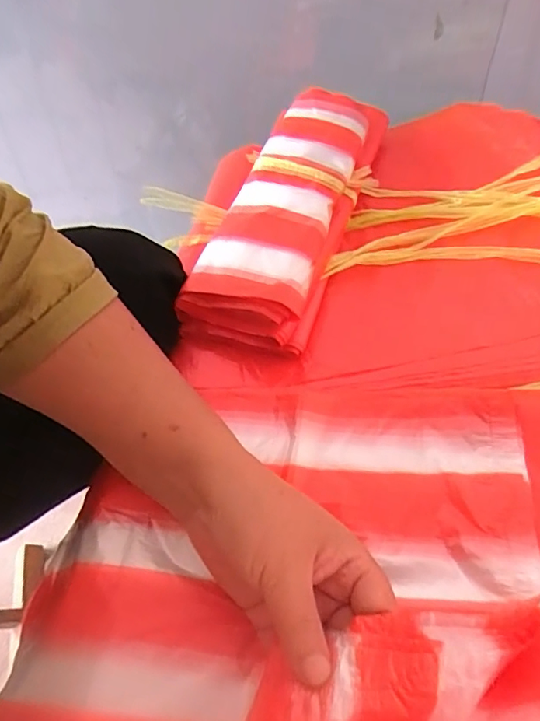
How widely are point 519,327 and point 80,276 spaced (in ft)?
1.156

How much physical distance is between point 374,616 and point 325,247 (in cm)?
31.3

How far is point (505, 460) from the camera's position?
12.94 inches

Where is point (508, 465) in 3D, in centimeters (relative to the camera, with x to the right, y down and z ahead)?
(15.8, 6.9, 32.6)

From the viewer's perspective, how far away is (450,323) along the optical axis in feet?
1.423

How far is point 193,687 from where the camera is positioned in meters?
0.279

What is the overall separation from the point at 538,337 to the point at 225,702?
35.8 centimetres

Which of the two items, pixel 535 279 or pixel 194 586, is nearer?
pixel 194 586

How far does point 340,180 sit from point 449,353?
198mm

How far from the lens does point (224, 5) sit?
30.98 inches

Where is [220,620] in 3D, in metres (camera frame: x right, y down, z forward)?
(-0.030, 0.157, 0.300)

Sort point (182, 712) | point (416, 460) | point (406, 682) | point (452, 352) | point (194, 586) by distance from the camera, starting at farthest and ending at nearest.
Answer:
point (452, 352) → point (416, 460) → point (194, 586) → point (182, 712) → point (406, 682)

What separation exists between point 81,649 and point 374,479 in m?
0.207

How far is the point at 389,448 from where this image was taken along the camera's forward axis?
13.92 inches

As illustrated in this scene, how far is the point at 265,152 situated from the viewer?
1.686 feet

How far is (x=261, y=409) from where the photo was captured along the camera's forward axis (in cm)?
37.5

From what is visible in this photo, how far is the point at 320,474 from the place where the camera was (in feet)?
1.135

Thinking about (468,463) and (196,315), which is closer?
(468,463)

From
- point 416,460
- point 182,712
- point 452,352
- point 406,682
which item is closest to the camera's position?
point 406,682

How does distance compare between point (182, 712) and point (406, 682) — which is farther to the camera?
point (182, 712)

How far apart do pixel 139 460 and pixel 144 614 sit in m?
0.091

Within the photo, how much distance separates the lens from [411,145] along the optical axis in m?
0.620

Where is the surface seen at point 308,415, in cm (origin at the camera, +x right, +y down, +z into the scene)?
(2.9, 4.0, 36.3)
